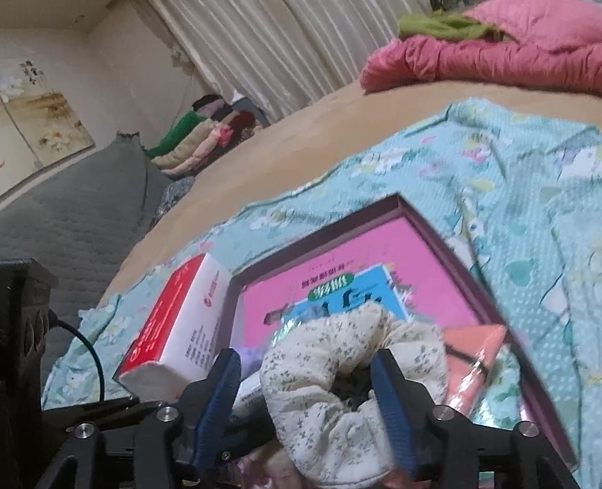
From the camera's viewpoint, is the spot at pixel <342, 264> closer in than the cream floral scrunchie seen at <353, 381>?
No.

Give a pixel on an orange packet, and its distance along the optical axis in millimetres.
<479, 357>, 114 millimetres

